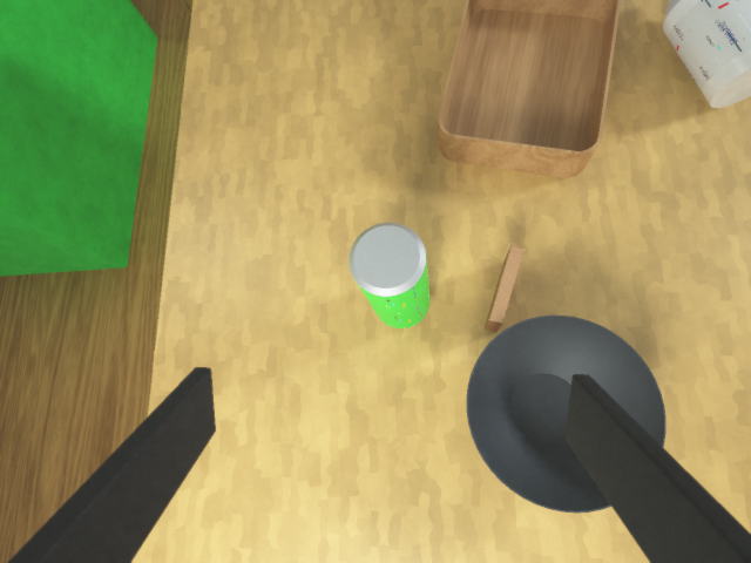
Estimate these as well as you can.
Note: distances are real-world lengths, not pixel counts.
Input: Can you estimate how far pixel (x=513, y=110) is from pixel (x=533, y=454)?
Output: 0.333 m.
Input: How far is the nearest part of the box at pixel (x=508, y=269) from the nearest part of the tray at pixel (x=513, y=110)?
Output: 0.096 m.
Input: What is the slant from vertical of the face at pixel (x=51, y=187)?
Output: 0 deg.
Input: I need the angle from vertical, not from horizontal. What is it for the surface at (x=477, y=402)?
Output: 32 deg.
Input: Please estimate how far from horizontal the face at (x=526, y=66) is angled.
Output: 0 deg.
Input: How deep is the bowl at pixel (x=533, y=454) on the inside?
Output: 0.055 m.
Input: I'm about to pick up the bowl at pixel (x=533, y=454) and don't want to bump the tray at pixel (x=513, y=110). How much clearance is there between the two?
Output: 0.152 m.
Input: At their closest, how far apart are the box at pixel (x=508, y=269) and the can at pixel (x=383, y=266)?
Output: 0.053 m.
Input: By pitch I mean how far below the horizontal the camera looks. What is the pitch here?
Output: 72 deg.
